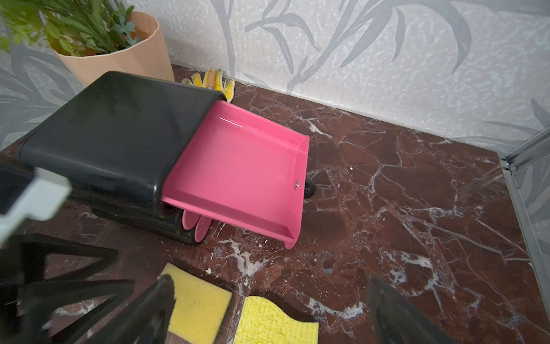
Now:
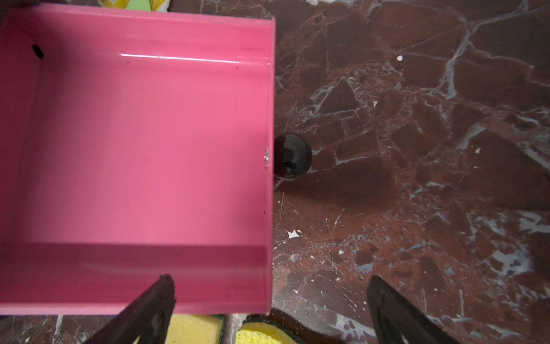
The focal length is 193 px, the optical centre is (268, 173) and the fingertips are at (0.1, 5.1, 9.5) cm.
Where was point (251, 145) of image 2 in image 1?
[287, 180]
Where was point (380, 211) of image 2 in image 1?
[338, 240]
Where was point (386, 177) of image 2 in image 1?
[342, 222]
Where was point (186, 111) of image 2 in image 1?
[256, 158]
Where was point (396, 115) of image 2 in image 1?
[348, 194]
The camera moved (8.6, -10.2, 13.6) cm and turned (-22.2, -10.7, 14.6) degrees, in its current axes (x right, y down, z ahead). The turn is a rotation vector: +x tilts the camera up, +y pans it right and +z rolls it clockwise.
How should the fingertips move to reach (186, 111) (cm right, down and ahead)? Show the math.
Match in image 1: (256, 158)
Lens distortion: small
Without the rotation = (256, 158) rotated by (22.2, 10.7, -14.6) degrees = (279, 76)
Disparity in x = 279 - 186 = 93 px
Pixels from centre = 279 - 268 = 11 px
Depth = (focal length · move right - pixels from centre · move ahead) / disparity = (193 · 8.6 - 11 · 13.6) / 93 = (1659.8 - 149.6) / 93 = 1510.2 / 93 = 16.2 cm
Right of the camera ≈ -6.9 cm
Down from the camera ≈ -4.8 cm
Offset = (right, down, depth) - fingertips = (-6.9, -4.8, 16.2) - (0.1, 5.1, 9.5) = (-7.0, -9.9, 6.7) cm
Is that point where the fingertips would close? no
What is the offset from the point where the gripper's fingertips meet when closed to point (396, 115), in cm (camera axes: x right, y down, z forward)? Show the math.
Match in image 1: (348, 194)
Lens distortion: small, but non-square pixels can throw off triangulation
Depth by eye ≈ 21.2 cm
Right of the camera ≈ 14.0 cm
Down from the camera ≈ -5.9 cm
Offset = (right, down, depth) - fingertips = (14.0, -5.9, 21.2) - (0.1, 5.1, 9.5) = (13.9, -11.0, 11.7) cm
Is that point where the fingertips would close? no
